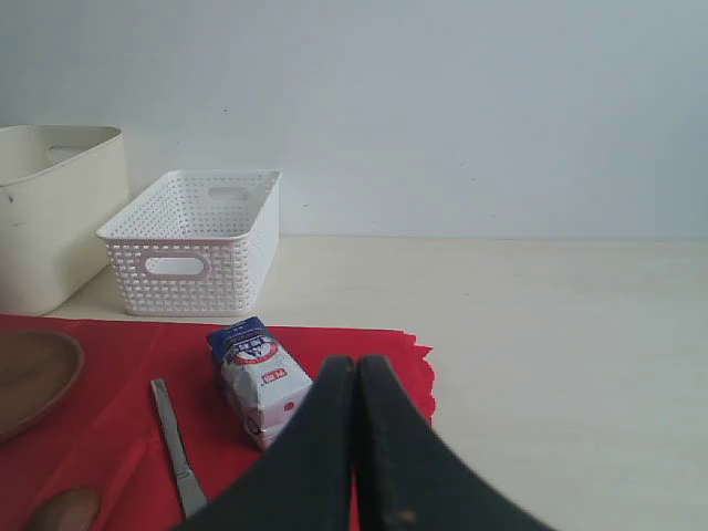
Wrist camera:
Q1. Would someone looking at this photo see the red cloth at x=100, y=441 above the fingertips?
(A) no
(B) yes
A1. A

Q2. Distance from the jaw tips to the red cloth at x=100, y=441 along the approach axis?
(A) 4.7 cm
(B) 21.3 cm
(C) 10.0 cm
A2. B

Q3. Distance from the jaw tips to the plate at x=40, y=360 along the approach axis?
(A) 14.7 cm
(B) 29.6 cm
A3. B

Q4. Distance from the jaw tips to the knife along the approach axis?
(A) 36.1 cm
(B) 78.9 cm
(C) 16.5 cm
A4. C

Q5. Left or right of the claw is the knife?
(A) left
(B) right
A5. A

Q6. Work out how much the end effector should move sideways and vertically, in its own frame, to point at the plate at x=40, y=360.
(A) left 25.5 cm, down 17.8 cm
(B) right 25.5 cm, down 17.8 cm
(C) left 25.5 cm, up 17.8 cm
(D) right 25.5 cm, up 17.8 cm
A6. A

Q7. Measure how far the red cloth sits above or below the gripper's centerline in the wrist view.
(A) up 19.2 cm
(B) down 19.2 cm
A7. B

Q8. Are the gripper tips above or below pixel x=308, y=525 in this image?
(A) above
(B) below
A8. A

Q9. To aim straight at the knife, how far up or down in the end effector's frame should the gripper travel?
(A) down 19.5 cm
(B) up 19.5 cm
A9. A

